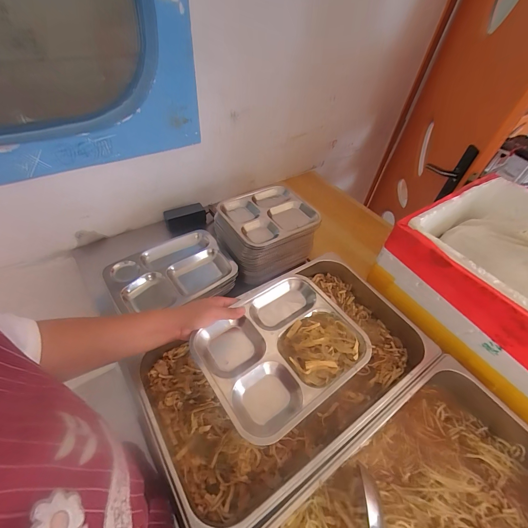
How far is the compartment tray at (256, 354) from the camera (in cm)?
45.3
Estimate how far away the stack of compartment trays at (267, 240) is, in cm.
82.7
